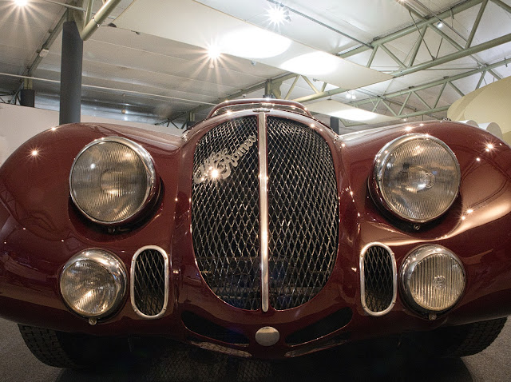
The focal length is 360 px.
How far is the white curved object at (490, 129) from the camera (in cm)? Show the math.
Opposite edges: (478, 123), (503, 137)
Physical size ≈ 29.7 cm
Size in pixels = √((503 − 478)² + (137 − 123)²) = 29 px
Distance from the camera = focal length × physical size ÷ size in pixels = 360 × 29.7 ÷ 29 = 368.7 cm
